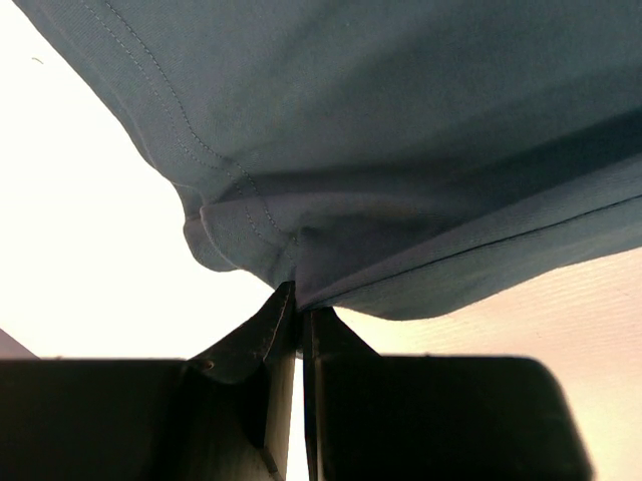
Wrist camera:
The spot at pixel (x=229, y=288) sits 19 centimetres from the camera.
From the camera's viewpoint, the farther of the slate blue-grey t-shirt at (x=400, y=131) and the spot at pixel (x=307, y=315) is the slate blue-grey t-shirt at (x=400, y=131).
Between the spot at pixel (x=383, y=183) and the spot at pixel (x=613, y=30), the one closer to the camera is the spot at pixel (x=613, y=30).
The spot at pixel (x=445, y=189) is at a depth of 14 centimetres.
